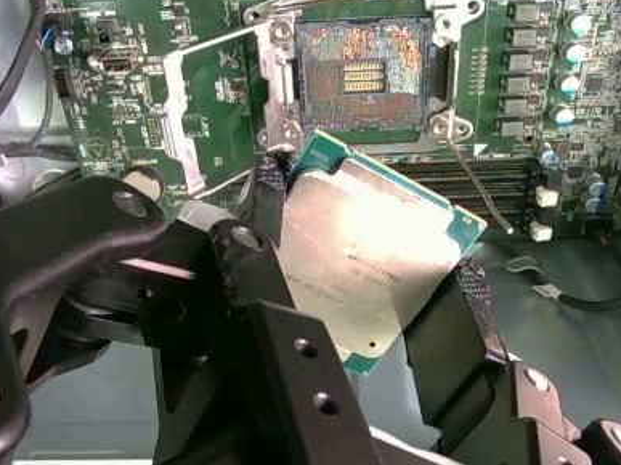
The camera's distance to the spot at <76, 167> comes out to 13.5 in.
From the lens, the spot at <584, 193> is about 12.7 in away.
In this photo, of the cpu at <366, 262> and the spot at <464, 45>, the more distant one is the spot at <464, 45>.
